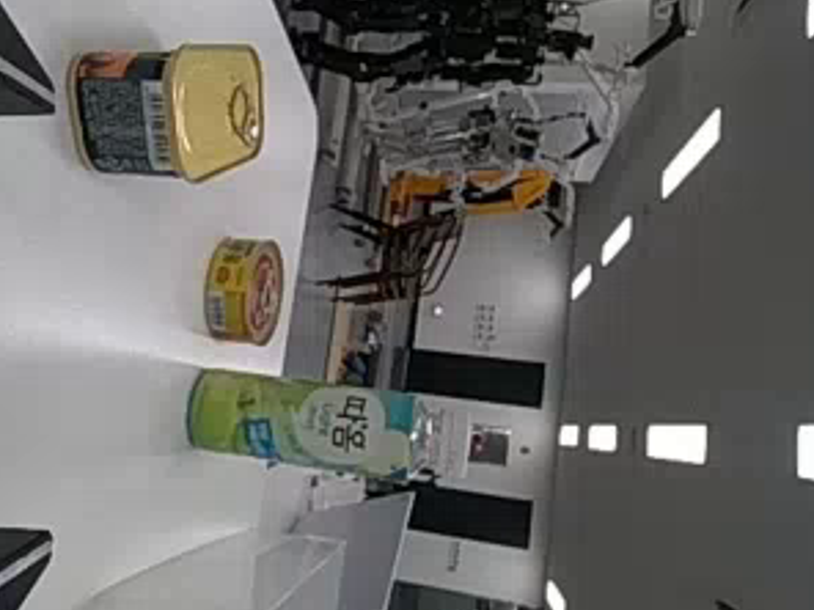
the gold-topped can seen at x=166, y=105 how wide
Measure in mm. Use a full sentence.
The true width of the gold-topped can seen at x=166, y=105 is 47 millimetres.

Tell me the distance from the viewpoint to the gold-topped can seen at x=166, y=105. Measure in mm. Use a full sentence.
The photo places the gold-topped can seen at x=166, y=105 at a depth of 237 millimetres.

